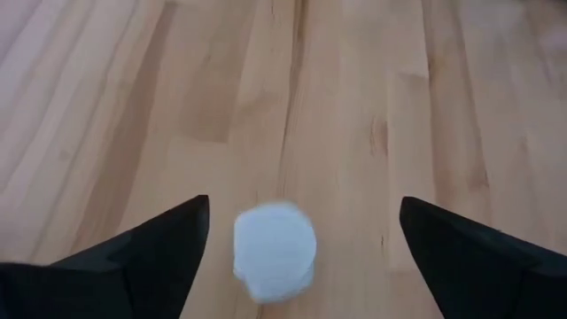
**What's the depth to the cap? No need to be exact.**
131 millimeters

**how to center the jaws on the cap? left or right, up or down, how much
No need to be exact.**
14 millimeters to the left / 33 millimeters down

